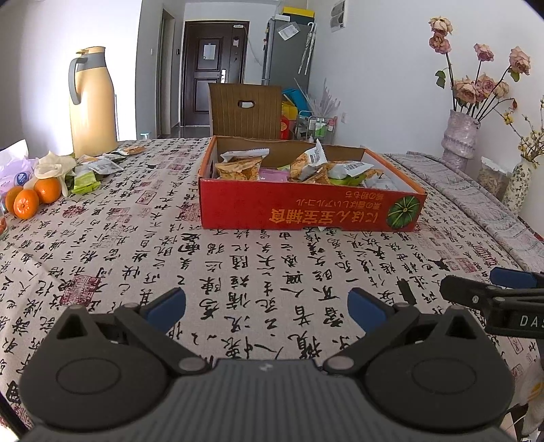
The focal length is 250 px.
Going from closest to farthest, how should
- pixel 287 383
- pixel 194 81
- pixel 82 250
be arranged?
pixel 287 383
pixel 82 250
pixel 194 81

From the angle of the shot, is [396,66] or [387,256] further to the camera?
[396,66]

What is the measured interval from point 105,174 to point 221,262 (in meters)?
0.340

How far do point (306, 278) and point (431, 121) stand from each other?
112.6cm

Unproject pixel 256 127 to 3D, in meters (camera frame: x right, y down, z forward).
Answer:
(-0.056, -0.515, 1.237)

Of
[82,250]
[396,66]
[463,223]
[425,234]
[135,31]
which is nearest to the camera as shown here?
[82,250]

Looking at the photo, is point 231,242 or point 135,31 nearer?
point 231,242

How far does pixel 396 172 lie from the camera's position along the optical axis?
40.3 cm

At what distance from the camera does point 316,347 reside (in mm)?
189

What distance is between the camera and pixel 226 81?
13.447 ft

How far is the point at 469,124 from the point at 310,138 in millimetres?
1627

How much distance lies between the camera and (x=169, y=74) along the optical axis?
3.245m

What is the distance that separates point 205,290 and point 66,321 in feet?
0.560

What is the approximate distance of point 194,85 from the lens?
402.8cm

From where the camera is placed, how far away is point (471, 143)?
61.5 centimetres

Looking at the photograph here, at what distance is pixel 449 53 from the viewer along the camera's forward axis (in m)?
0.687

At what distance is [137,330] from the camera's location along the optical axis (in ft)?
0.231

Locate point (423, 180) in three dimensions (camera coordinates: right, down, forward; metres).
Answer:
(0.448, -0.136, 0.625)

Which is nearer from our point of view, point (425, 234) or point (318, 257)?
point (318, 257)

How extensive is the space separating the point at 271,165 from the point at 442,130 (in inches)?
35.17

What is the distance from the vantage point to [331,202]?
0.312m

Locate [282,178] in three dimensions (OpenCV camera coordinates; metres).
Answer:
(0.021, -0.070, 0.358)

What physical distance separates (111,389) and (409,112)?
4.783 ft
